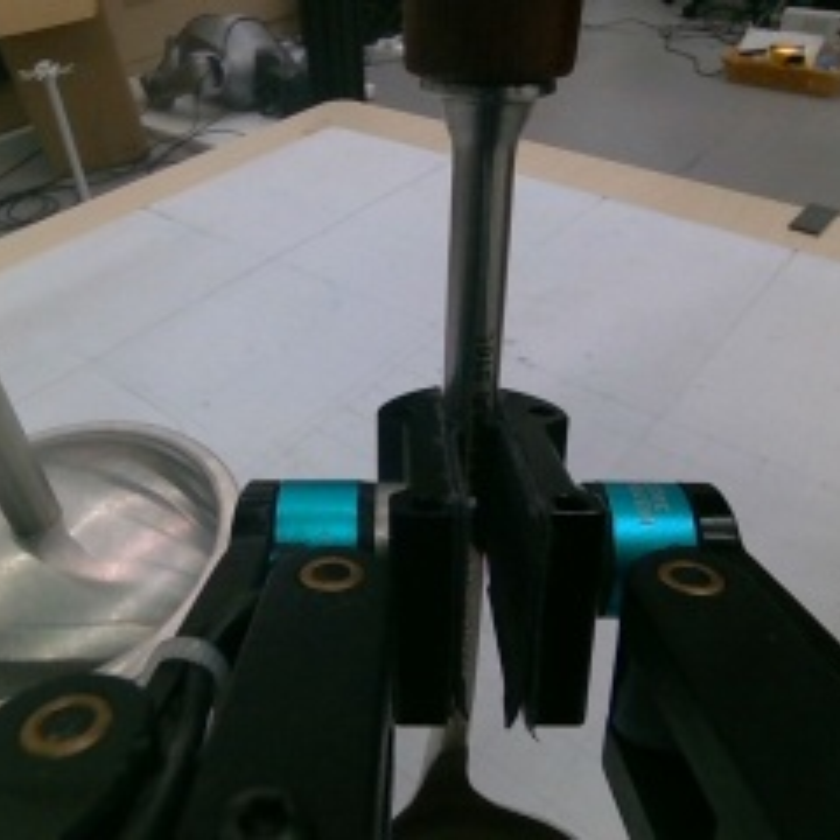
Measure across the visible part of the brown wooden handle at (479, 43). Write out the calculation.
Real size ≈ 1.9 cm
Edge pixels: (407, 43), (575, 43)
Size in the image = 575 − 407 = 168 px
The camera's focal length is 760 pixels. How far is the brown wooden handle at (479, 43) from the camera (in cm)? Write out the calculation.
Distance = focal length × real size / size in the image = 760 × 1.9 / 168 = 8.6 cm
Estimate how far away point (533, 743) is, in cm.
23.2
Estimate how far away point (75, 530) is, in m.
0.292
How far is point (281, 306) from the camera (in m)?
0.429
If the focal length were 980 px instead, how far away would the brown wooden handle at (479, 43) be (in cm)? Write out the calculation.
Distance = focal length × real size / size in the image = 980 × 1.9 / 168 = 11.1 cm
